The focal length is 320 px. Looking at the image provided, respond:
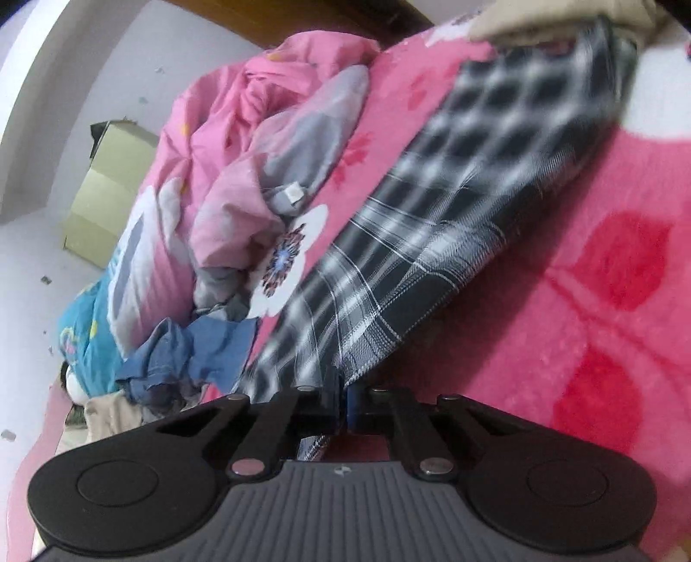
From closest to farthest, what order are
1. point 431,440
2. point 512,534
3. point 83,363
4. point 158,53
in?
point 512,534 → point 431,440 → point 83,363 → point 158,53

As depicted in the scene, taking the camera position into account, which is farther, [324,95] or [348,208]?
[324,95]

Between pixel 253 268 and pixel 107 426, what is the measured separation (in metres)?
0.537

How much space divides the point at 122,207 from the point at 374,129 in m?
2.110

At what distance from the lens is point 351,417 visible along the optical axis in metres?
0.092

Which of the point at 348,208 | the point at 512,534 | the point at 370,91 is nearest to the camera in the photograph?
the point at 512,534

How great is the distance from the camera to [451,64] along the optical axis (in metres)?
0.338

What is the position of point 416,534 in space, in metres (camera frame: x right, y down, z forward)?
(0.011, 0.037, 0.040)

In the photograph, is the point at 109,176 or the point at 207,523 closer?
the point at 207,523

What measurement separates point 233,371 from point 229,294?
19.6cm

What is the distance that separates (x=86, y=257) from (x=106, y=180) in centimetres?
64.1

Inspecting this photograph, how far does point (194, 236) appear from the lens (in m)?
0.531

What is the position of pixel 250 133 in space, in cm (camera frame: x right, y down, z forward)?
(-23.7, -41.8, 73.6)

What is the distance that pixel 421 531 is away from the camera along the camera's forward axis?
40 mm

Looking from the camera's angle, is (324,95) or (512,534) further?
(324,95)

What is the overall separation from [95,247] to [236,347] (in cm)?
219.8

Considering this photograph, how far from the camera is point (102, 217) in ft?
5.815

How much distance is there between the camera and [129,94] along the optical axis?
174.2cm

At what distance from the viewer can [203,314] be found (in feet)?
2.210

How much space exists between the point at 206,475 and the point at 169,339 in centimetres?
65.7

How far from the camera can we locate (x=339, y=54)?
0.695 m

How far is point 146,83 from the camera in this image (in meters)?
1.746

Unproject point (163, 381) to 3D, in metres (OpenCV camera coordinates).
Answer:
(-0.366, 0.174, 0.572)
